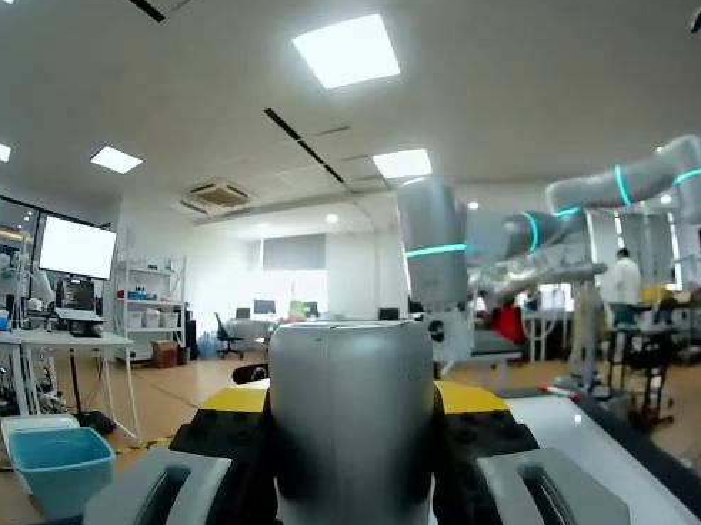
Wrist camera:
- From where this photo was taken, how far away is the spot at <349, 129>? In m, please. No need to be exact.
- ~2.7 metres
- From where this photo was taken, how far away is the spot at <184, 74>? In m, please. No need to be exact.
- ~1.7 metres
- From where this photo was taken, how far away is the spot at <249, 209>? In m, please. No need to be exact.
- ~4.8 metres
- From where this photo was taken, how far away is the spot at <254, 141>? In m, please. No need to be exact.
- ~2.8 metres
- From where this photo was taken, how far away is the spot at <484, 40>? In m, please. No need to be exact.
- ~1.5 metres
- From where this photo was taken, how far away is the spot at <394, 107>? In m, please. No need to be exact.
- ~2.3 metres
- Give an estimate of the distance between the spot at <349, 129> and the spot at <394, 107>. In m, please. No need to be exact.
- ~0.5 metres
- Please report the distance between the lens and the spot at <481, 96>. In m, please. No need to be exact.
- ~2.1 metres
